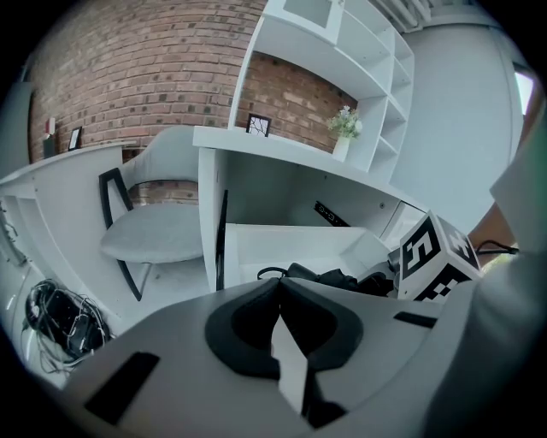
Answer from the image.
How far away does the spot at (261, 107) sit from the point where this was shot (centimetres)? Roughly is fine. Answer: 57 centimetres.
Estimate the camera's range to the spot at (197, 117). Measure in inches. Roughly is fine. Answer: 20 inches.
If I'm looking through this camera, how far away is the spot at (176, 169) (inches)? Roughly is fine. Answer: 22 inches.
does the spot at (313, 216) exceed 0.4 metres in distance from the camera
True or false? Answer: True.
